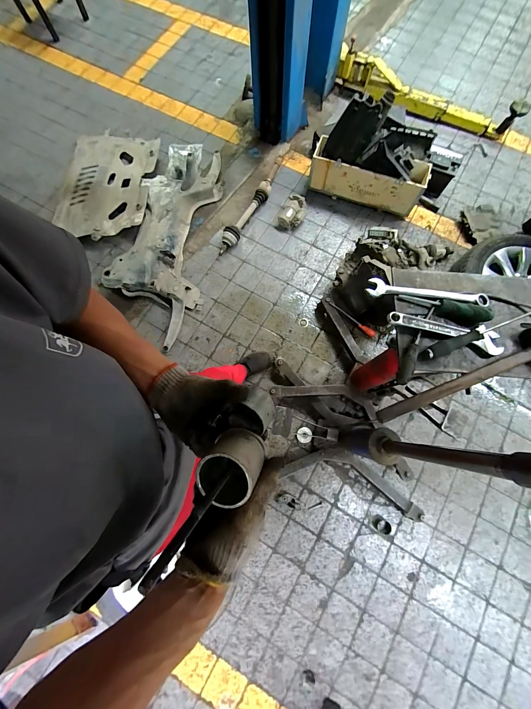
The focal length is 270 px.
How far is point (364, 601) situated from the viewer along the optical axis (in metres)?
1.178

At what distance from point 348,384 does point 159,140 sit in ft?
6.601

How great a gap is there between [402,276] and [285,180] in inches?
57.91

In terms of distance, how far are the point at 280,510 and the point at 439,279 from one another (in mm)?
1164

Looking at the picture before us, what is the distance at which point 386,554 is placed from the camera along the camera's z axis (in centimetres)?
121.8

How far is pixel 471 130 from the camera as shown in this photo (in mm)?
1788

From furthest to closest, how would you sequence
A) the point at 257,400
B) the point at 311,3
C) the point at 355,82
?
the point at 355,82 → the point at 311,3 → the point at 257,400

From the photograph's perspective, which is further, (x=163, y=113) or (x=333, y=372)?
(x=163, y=113)

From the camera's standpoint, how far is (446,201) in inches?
65.37

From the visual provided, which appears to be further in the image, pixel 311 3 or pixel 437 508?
pixel 311 3

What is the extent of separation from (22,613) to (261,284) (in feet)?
4.898

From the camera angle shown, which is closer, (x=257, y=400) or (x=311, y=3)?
(x=257, y=400)

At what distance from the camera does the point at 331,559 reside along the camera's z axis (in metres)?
1.216

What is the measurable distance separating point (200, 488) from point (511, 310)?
0.745m

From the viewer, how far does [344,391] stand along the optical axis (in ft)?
4.212

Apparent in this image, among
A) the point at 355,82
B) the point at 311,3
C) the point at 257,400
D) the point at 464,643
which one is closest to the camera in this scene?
the point at 257,400

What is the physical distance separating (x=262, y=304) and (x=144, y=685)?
141.9 centimetres

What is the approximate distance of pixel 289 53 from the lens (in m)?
1.575

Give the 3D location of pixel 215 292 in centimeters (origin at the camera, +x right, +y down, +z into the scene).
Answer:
(-29.6, -36.2, 156.1)

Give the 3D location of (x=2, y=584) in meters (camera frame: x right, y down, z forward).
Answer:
(-0.205, 0.179, 0.207)

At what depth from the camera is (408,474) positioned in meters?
1.186

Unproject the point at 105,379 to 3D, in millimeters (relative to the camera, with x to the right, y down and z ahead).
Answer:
(-174, 27, 288)

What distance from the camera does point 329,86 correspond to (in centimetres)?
180.8
